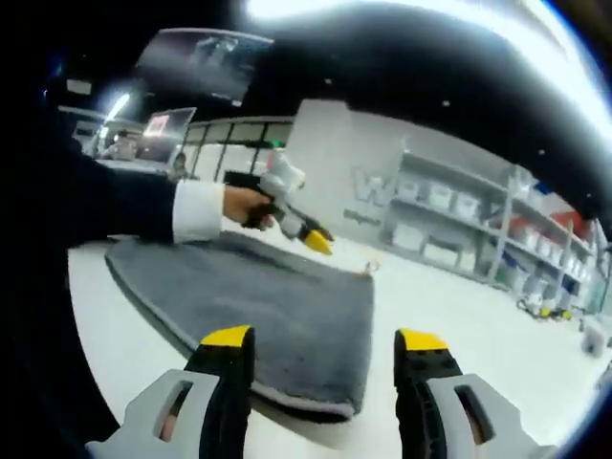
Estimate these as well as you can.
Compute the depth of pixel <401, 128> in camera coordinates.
Pixel <401, 128> appears at a camera distance of 2.57m.
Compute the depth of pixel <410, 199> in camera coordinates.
Pixel <410, 199> appears at a camera distance of 2.06m.
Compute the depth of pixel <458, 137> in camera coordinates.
Pixel <458, 137> appears at a camera distance of 2.30m.
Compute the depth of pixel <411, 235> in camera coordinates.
Pixel <411, 235> appears at a camera distance of 2.27m.
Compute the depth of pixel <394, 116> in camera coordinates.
Pixel <394, 116> appears at a camera distance of 2.54m.
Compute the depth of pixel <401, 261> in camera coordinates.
Pixel <401, 261> appears at a camera distance of 0.91m.
